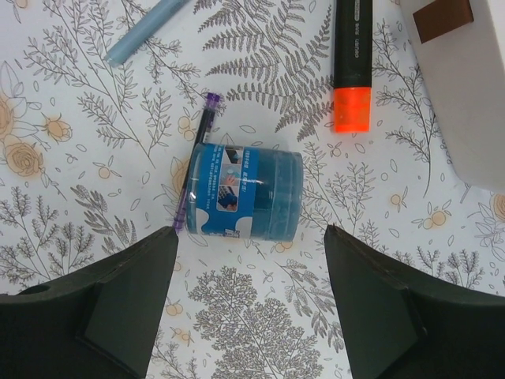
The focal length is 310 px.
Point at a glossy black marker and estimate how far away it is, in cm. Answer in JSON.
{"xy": [355, 17], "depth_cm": 21.2}
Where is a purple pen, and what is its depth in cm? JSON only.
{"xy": [213, 99], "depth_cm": 23.0}
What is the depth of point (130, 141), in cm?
24.3
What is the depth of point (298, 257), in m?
0.27
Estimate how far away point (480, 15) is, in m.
0.16
